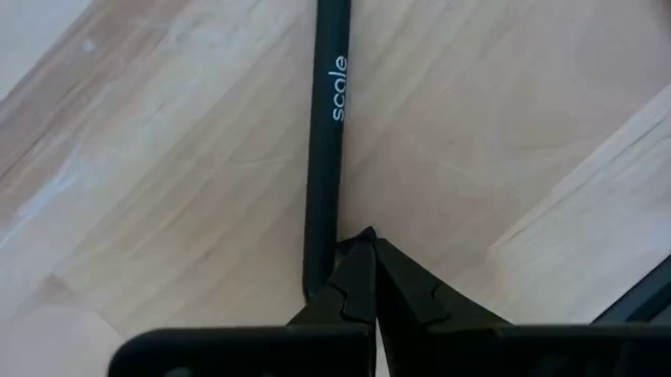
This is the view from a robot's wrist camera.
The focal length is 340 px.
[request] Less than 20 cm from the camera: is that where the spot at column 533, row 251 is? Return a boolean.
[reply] True
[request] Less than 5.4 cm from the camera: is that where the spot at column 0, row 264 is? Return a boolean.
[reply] False
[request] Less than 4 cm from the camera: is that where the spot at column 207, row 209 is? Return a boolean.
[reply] False
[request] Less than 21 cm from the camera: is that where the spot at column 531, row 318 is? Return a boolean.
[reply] True
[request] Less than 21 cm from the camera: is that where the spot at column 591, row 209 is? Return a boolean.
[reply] True
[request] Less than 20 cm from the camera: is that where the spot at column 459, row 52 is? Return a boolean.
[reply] True
